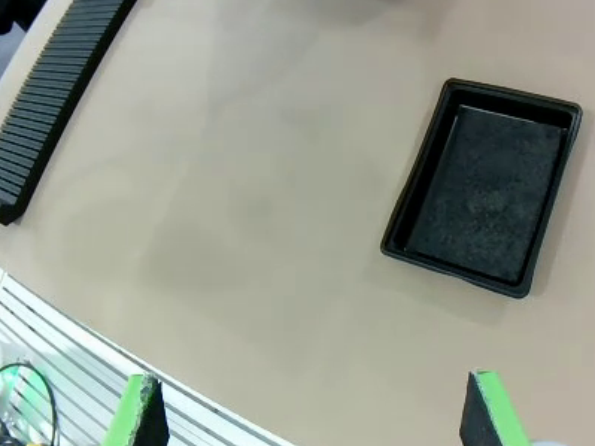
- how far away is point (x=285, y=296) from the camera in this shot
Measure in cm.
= 54.0
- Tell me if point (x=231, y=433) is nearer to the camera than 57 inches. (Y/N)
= Y
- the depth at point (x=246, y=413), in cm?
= 51.2
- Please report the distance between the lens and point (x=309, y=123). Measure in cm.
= 59.9
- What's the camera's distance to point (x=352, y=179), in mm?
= 551
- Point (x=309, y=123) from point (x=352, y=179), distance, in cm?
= 9.4
